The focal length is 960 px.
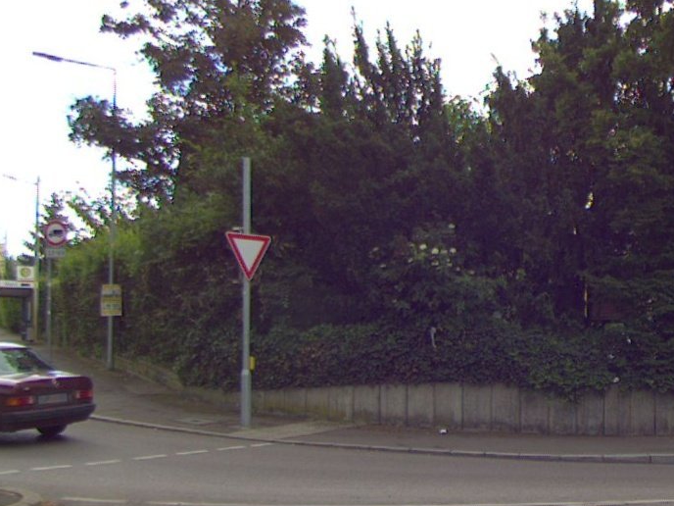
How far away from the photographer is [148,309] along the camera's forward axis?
23.8m

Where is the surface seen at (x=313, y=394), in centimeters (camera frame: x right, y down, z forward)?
(-39, 241, 1723)

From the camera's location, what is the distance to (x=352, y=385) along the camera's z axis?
55.5ft

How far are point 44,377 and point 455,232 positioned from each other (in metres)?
7.11

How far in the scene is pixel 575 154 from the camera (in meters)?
18.9

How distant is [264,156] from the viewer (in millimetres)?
18240

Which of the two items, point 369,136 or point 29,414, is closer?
point 29,414

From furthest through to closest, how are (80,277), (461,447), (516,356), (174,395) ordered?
1. (80,277)
2. (174,395)
3. (516,356)
4. (461,447)

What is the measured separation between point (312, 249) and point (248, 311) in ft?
5.81

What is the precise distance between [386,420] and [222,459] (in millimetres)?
4509

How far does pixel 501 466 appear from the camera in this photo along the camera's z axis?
448 inches

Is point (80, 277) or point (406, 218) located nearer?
point (406, 218)

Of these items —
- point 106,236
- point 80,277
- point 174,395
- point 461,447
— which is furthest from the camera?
point 80,277

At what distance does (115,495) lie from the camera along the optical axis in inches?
365

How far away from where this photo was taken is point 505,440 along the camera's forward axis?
13.6m

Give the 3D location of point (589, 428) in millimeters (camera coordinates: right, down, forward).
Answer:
(4119, 2732, 15242)

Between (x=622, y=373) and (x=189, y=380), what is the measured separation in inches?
342

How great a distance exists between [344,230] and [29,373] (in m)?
5.92

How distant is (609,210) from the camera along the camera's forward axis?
57.2 feet

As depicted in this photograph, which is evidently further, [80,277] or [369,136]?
[80,277]

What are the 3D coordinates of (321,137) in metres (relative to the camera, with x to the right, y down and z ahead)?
(-0.22, -1.92, 17.51)

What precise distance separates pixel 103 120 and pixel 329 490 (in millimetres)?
14722

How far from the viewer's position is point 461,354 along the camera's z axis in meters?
16.3
